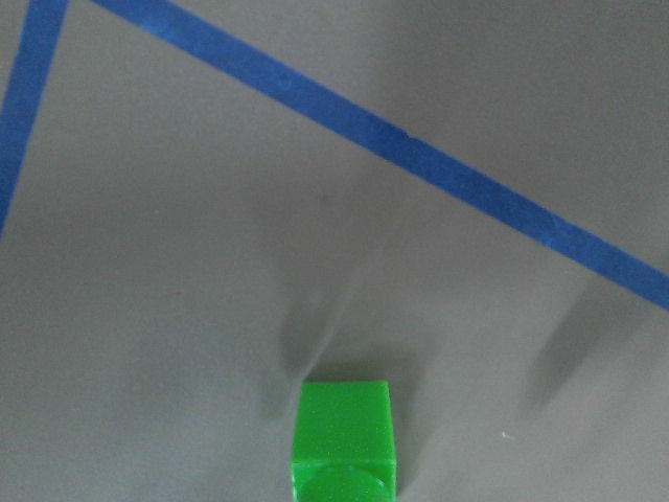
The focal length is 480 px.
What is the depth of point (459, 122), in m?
0.14
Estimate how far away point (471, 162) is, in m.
0.14
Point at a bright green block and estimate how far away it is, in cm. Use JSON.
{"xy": [345, 440], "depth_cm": 14.8}
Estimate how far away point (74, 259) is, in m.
0.16
